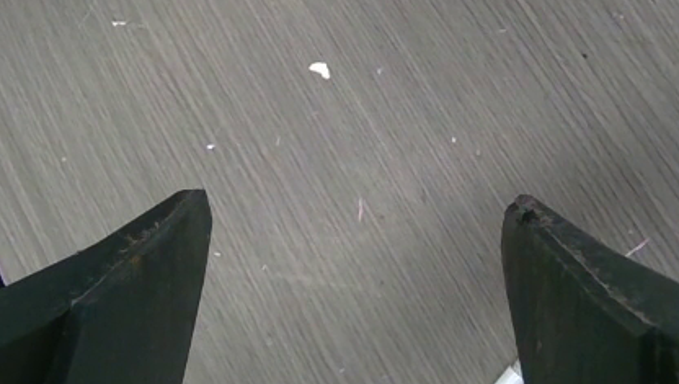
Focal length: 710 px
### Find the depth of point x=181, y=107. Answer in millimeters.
Looks like 334 millimeters.

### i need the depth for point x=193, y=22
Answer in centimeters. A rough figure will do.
Around 33 centimeters.

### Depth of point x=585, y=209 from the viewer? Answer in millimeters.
I'd say 289 millimeters.

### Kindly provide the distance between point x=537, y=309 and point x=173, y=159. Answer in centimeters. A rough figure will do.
Straight line: 24 centimeters.

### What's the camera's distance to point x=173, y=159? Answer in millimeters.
336 millimeters or so.

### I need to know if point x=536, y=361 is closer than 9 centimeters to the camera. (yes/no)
no

